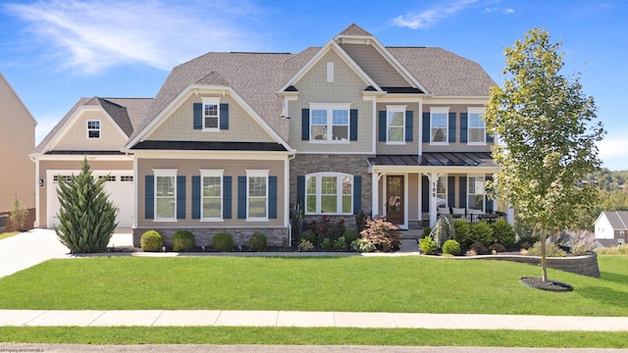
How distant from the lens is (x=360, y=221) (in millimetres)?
20266

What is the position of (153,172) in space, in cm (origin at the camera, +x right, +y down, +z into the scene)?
(-685, -19, 1839)

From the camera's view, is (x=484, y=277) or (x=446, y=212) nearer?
(x=484, y=277)

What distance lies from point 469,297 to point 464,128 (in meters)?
13.8

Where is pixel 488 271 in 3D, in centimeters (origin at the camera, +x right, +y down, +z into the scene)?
(586, 318, 1448)

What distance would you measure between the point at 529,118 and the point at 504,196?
2450mm

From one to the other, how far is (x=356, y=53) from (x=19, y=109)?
83.4ft

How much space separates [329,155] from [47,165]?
15661 millimetres

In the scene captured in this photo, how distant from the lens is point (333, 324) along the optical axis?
931 centimetres

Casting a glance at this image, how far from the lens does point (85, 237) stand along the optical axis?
16.6 meters

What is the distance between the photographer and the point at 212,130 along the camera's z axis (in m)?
18.9

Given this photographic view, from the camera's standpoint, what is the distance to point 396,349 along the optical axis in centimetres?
804

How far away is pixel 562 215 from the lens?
40.1 ft

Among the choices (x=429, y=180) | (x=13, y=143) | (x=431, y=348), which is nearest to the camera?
(x=431, y=348)

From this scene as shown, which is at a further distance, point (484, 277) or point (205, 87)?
point (205, 87)

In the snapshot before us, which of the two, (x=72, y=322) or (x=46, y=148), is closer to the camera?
(x=72, y=322)

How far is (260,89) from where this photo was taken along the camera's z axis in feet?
77.3

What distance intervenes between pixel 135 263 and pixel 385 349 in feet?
33.5

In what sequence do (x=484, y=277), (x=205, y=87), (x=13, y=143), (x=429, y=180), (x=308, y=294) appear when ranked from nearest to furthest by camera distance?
1. (x=308, y=294)
2. (x=484, y=277)
3. (x=205, y=87)
4. (x=429, y=180)
5. (x=13, y=143)

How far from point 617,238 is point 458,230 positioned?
7718 centimetres

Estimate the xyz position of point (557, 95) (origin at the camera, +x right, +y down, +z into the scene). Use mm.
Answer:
(6932, -2301, 12242)

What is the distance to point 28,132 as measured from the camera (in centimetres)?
3241

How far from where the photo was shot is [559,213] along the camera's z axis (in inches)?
478
